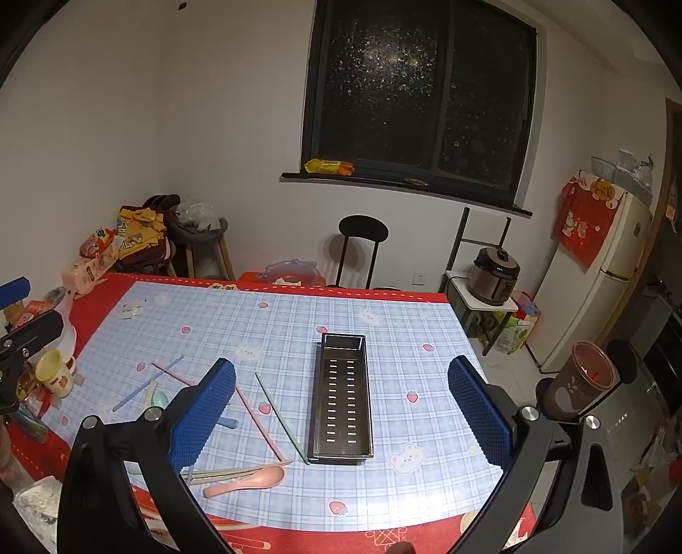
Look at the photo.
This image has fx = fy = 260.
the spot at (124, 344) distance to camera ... 20in.
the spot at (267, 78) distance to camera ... 38in.
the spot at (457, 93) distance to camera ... 44in.
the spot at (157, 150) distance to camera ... 43in.
